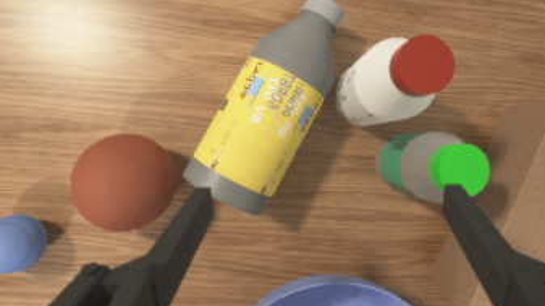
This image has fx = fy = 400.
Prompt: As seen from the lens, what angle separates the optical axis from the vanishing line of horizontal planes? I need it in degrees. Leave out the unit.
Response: 89

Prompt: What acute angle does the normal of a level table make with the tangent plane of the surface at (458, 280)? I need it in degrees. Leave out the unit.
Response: 0

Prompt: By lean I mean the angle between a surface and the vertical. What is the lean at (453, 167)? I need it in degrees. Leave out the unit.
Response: 90

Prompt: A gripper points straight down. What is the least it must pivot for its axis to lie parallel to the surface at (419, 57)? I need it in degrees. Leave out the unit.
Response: 90

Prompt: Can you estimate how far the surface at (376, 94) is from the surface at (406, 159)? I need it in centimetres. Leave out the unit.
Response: 5.4

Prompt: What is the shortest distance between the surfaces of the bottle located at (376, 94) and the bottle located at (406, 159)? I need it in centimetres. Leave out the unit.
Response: 1.6

